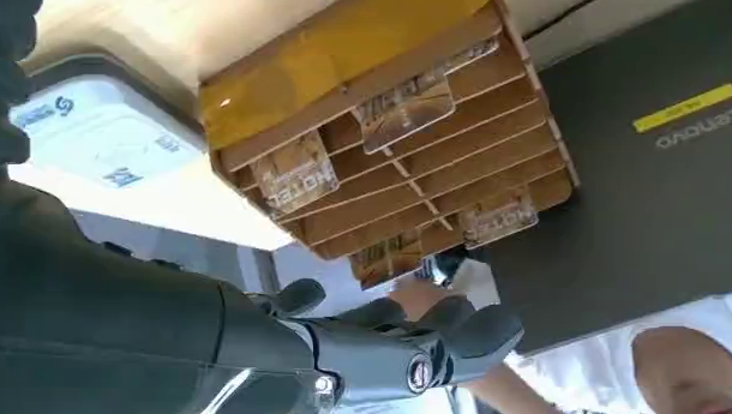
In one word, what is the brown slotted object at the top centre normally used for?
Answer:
Storage
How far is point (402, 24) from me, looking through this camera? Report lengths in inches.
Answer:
11.8 in.
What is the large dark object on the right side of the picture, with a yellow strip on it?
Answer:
It is a dark Lenovo-branded device or panel.
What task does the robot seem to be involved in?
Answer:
Sorting cards in a rack
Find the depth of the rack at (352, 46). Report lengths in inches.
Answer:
12.2 in.
